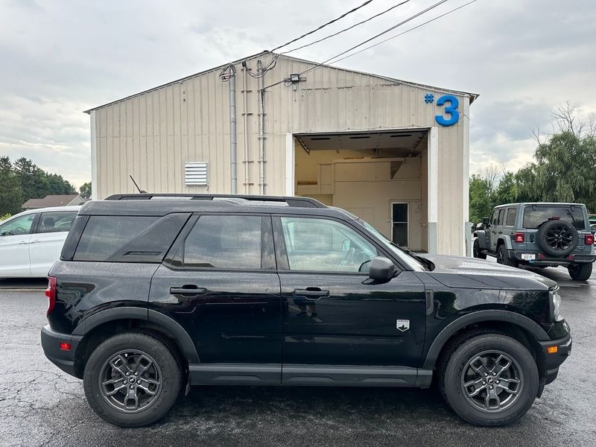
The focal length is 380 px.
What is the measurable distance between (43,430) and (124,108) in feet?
37.6

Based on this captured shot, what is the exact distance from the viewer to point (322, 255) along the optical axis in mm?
3129

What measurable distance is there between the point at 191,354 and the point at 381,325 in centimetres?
150

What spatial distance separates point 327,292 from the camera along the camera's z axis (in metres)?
2.92

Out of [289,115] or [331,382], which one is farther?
[289,115]

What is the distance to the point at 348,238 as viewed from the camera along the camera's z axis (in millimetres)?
3150

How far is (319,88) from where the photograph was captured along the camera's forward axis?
11.5 meters

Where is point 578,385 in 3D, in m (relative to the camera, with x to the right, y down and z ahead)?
(2.72, 1.57, 3.63)

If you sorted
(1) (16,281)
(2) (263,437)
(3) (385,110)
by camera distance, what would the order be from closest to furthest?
(2) (263,437)
(1) (16,281)
(3) (385,110)

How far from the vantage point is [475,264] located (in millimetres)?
3539

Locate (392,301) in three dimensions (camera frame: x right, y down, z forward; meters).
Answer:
(0.74, 0.60, 2.91)

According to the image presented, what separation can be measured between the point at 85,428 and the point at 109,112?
38.5ft

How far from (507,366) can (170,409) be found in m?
2.76

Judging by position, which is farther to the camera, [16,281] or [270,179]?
[270,179]

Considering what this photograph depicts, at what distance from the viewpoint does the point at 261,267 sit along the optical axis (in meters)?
3.02

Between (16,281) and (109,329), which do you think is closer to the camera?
(109,329)

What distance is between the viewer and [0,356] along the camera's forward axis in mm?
4340

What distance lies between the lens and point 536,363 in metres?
3.00

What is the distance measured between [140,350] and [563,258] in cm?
958

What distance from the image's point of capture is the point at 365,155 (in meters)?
18.1

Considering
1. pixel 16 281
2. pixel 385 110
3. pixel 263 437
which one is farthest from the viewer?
pixel 385 110

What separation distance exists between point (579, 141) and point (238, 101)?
35.4 metres

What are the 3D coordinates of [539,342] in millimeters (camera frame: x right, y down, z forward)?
(1871, 923, 2912)
